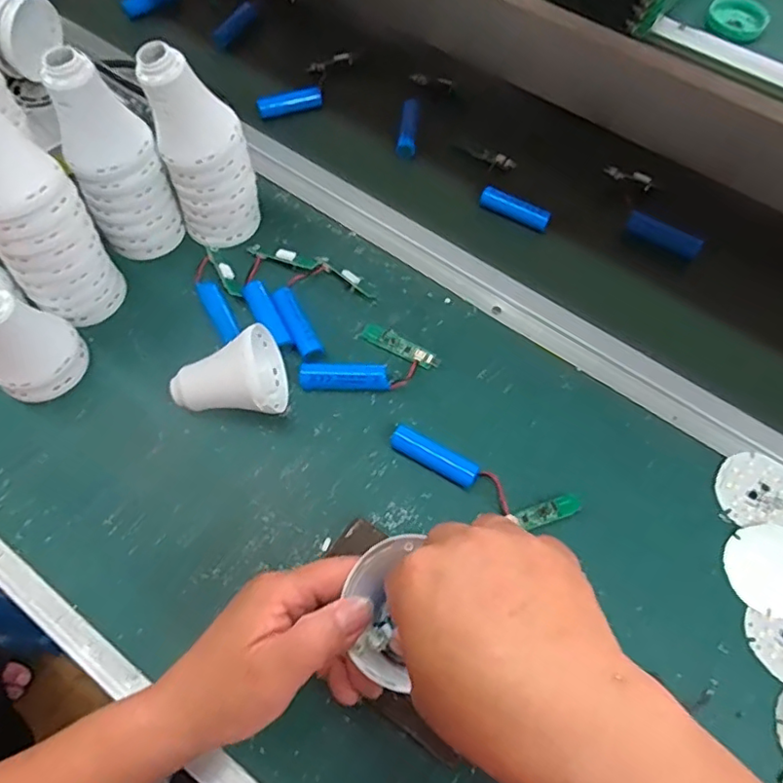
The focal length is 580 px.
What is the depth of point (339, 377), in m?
0.440
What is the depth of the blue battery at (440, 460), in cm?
42.2
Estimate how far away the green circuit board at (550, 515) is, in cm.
40.8
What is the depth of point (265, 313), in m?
0.460
